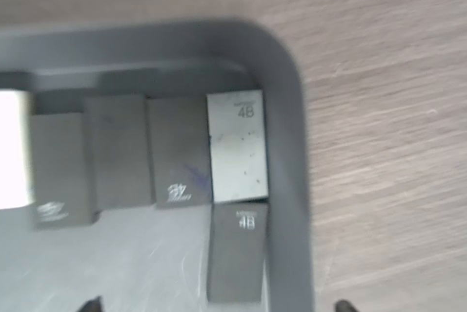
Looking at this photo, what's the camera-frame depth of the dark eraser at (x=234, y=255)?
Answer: 0.155 m
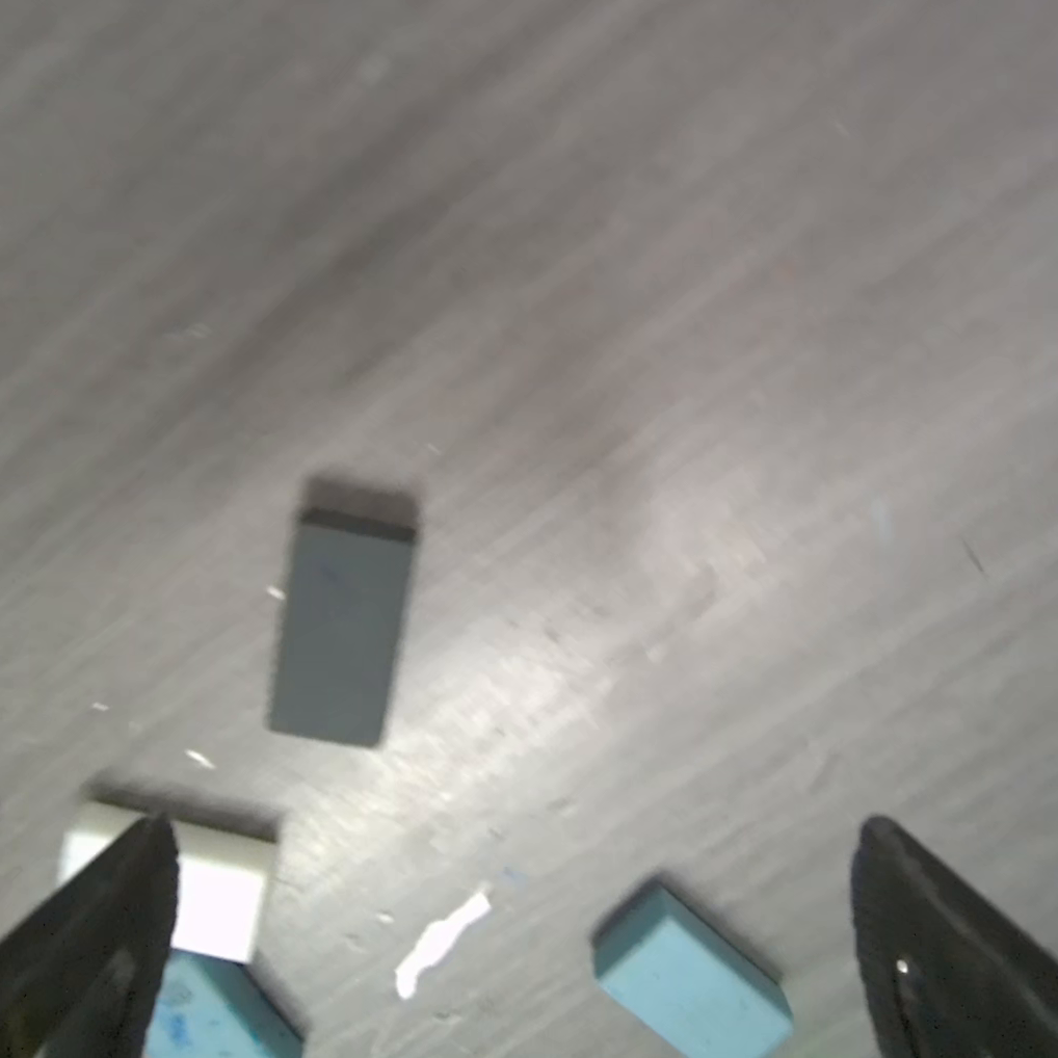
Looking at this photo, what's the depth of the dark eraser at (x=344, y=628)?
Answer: 0.148 m
